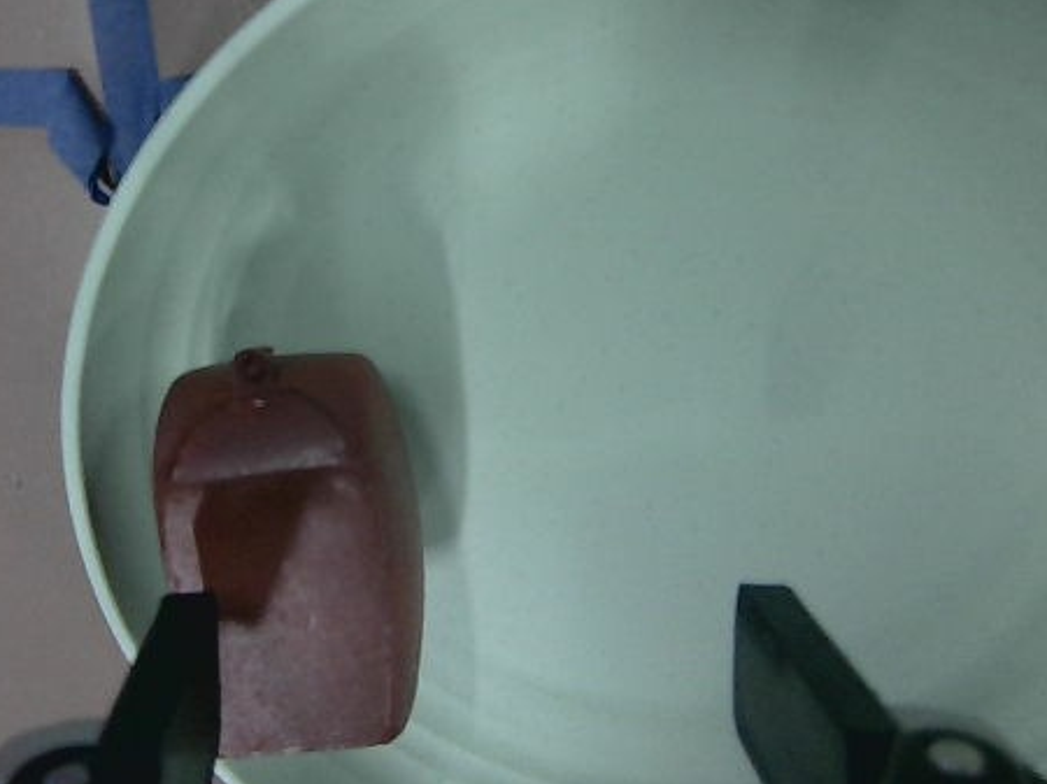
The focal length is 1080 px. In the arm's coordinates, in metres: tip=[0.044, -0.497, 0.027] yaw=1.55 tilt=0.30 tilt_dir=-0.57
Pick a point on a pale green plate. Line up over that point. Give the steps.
Pale green plate: pixel (694, 154)
Where the gripper would land: (487, 510)
Offset right in the picture ≈ 0.030 m
Offset up in the picture ≈ 0.067 m
Picture right, in the arm's axes = (cos(yaw), sin(yaw)) = (cos(1.55), sin(1.55)) = (0.021, 1.000)
Picture up, in the arm's axes = (-sin(yaw), cos(yaw)) = (-1.000, 0.021)
Move = offset right · picture right + offset up · picture up = 0.030 · (0.021, 1.000) + 0.067 · (-1.000, 0.021) = (-0.066, 0.031) m
New position = tip + move = (0.044, -0.497) + (-0.066, 0.031) = (-0.022, -0.466) m
Length of the move = √((-0.066)² + 0.031²) = 0.073 m
Lined up already (within 0.02 m)? 0.073 ≥ 0.02, so no
